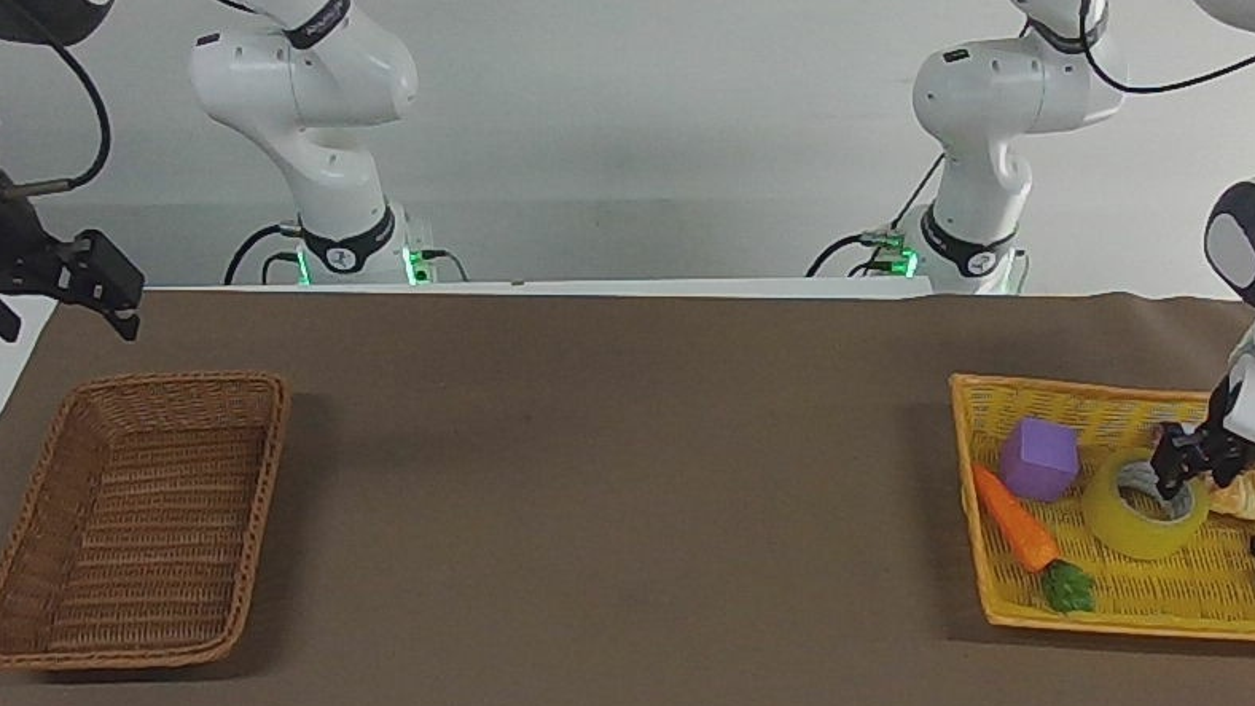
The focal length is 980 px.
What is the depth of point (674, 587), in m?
1.002
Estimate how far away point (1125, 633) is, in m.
0.953
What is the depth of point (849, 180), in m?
1.863
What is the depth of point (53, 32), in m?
0.546
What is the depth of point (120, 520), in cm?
101.9
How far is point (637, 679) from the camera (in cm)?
94.1
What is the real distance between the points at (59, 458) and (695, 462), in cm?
66.8
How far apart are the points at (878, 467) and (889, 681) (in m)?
0.260
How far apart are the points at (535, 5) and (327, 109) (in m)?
0.598
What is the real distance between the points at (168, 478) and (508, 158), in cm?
98.2
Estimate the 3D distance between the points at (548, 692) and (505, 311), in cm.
51.9
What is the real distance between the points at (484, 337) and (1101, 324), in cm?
76.9
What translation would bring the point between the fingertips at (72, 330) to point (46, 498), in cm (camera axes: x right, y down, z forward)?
-16.3, 13.2, 23.3
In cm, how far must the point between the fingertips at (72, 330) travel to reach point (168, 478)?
32.2
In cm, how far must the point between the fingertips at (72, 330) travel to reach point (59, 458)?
32.4
